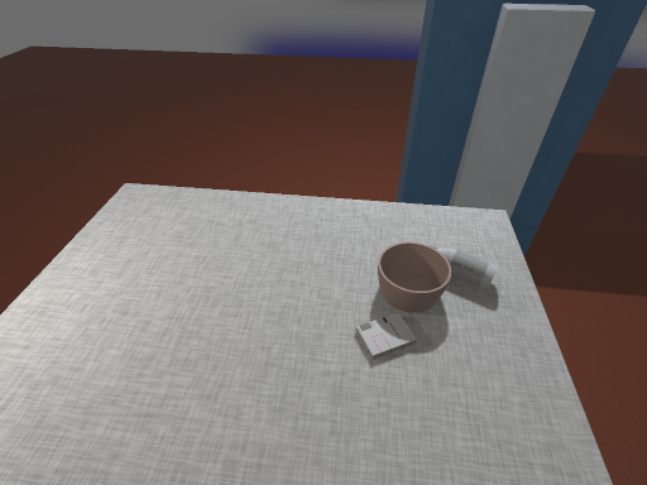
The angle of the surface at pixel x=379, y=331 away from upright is 90°.
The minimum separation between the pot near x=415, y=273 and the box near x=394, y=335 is 0.01 m.
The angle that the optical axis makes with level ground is 42°.
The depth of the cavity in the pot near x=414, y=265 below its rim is 0.06 m.
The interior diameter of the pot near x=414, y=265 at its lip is 0.12 m.
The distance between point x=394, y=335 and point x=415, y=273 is 0.16 m.
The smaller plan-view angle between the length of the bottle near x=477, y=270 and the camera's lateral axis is 33°.
